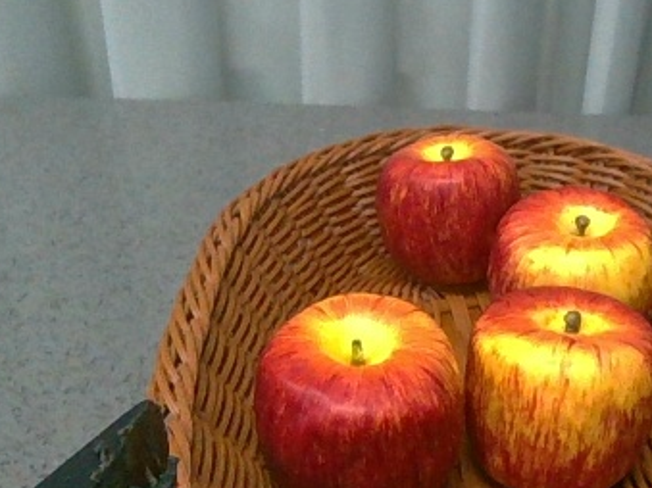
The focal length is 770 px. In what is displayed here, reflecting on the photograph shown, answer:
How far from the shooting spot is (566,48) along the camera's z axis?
0.641 m

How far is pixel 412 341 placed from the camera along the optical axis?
0.241 m

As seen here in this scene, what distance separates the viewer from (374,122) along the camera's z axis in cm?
62.5

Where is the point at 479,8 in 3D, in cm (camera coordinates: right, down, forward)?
(12.4, -18.9, 60.8)

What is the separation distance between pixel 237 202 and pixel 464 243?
0.343ft

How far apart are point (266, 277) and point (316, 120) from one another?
0.311 meters

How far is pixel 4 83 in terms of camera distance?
0.702 meters

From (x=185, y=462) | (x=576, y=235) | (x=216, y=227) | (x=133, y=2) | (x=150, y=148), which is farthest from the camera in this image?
(x=133, y=2)

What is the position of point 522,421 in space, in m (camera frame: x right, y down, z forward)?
(0.063, 0.057, 0.240)

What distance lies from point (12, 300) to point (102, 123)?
0.258 m

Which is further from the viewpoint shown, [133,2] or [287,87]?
[287,87]

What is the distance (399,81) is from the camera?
682mm

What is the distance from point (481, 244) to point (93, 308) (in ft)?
0.650

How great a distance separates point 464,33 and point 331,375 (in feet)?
1.586

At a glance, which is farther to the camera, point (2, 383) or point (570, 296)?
point (2, 383)

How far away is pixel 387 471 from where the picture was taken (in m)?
0.224

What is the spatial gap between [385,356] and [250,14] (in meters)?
0.514

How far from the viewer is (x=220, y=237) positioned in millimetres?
328

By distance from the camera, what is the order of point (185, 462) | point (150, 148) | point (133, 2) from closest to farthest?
point (185, 462) → point (150, 148) → point (133, 2)

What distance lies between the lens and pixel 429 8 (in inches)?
25.59

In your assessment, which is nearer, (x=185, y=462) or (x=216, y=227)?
(x=185, y=462)

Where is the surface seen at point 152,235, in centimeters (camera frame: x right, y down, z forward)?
(-10.1, -0.5, 46.5)

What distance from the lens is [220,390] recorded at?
26.7 centimetres
